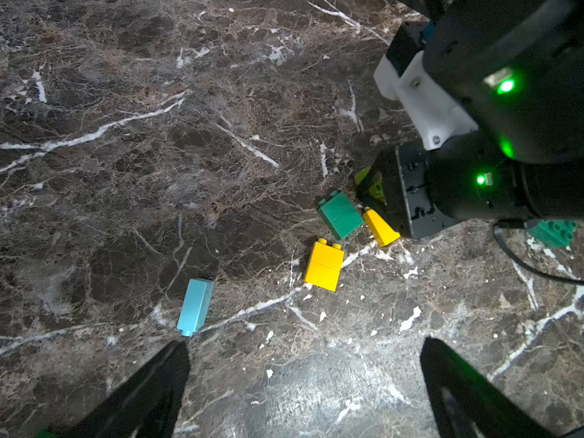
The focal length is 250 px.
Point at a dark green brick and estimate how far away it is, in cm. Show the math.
Pixel: (337, 211)
Edges: (328, 198), (352, 232)
Size in the image = sqrt((352 - 328)^2 + (232 - 198)^2) = 42 px
True size ≈ 4.1 cm
Depth = focal length * true size / size in the image = 250 * 4.1 / 42 = 24.4 cm
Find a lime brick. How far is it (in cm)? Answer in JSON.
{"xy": [373, 184], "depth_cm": 25.1}
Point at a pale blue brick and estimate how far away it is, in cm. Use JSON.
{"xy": [195, 306], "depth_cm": 21.3}
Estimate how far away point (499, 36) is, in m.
0.07
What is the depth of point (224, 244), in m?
0.26
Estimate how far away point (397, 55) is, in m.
0.19
